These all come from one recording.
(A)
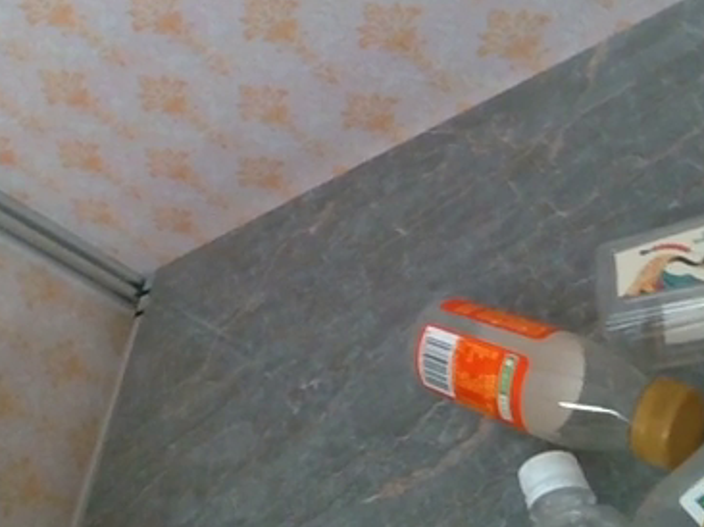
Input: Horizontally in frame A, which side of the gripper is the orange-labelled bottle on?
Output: Right.
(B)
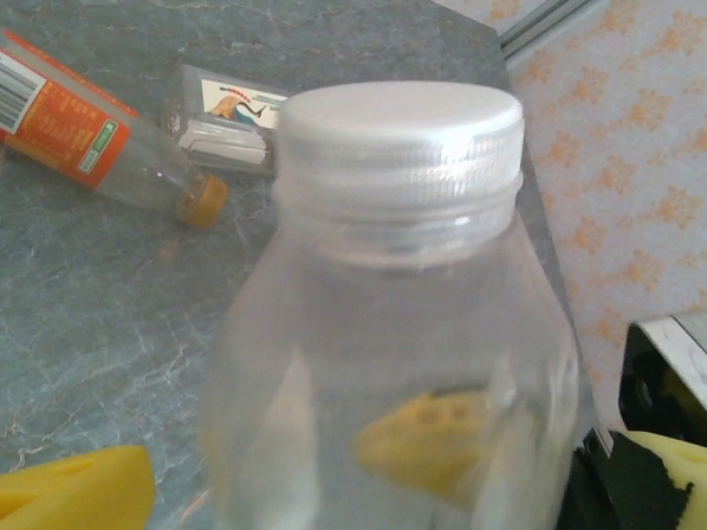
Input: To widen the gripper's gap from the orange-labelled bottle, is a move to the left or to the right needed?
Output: Right.
